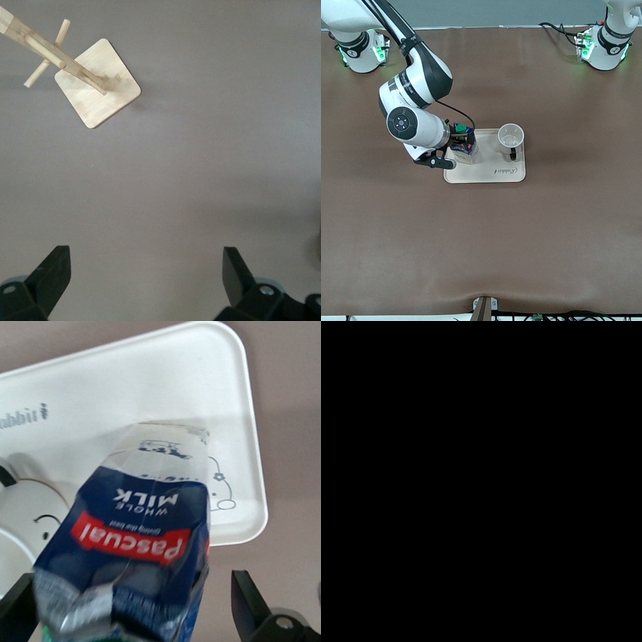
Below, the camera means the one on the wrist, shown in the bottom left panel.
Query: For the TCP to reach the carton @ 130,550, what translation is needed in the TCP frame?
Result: 1mm left, 25mm up and 27mm back
